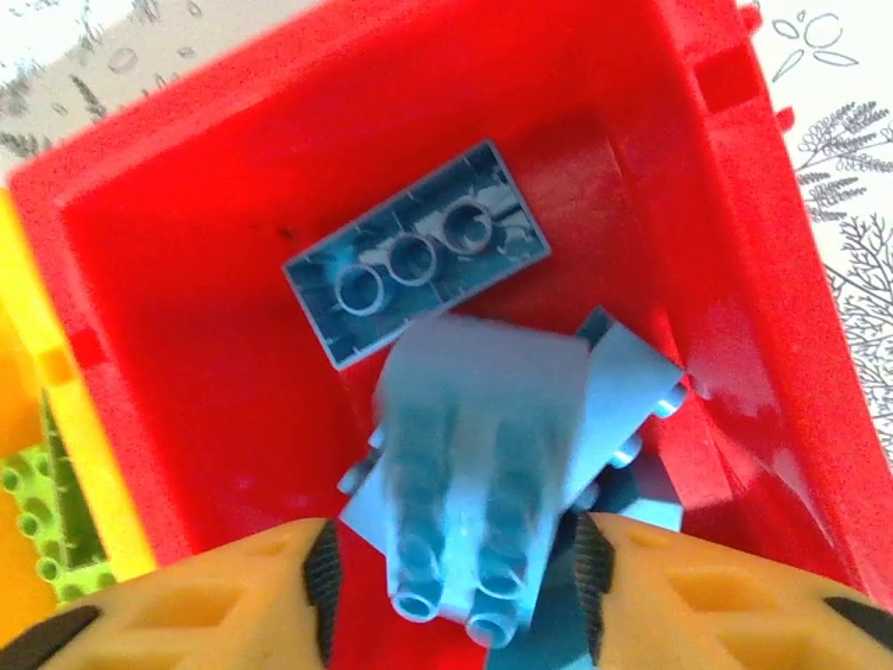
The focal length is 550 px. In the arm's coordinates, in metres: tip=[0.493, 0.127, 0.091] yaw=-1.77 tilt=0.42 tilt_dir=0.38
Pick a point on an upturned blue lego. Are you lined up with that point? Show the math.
Upturned blue lego: pixel (412, 265)
Going straight down, the gripper lands at: (467, 520)
Gap right in the image ≈ -0.022 m
Gap up in the image ≈ 0.049 m
Image right, in the arm's axes = (cos(yaw), sin(yaw)) = (cos(-1.77), sin(-1.77)) = (-0.198, -0.980)
Image up, in the arm's axes = (-sin(yaw), cos(yaw)) = (0.980, -0.198)
Move = gap right × image right + gap up × image up = -0.022 × (-0.198, -0.980) + 0.049 × (0.980, -0.198) = (0.052, 0.012) m
New position = tip + move = (0.493, 0.127) + (0.052, 0.012) = (0.545, 0.139) m
Distance to move = √(0.052² + 0.012²) = 0.053 m
Lined up (within 0.02 m)? 0.053 ≥ 0.02, so no
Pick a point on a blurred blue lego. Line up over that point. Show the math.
Blurred blue lego: pixel (475, 419)
Going straight down, the gripper lands at: (467, 520)
Gap right in the image ≈ 0.001 m
Gap up in the image ≈ 0.019 m
Image right, in the arm's axes = (cos(yaw), sin(yaw)) = (cos(-1.77), sin(-1.77)) = (-0.198, -0.980)
Image up, in the arm's axes = (-sin(yaw), cos(yaw)) = (0.980, -0.198)
Move = gap right × image right + gap up × image up = 0.001 × (-0.198, -0.980) + 0.019 × (0.980, -0.198) = (0.018, -0.005) m
New position = tip + move = (0.493, 0.127) + (0.018, -0.005) = (0.511, 0.122) m
Distance to move = √(0.018² + (-0.005)²) = 0.019 m
Already lined up (within 0.02 m)? 0.019 < 0.02, so yes
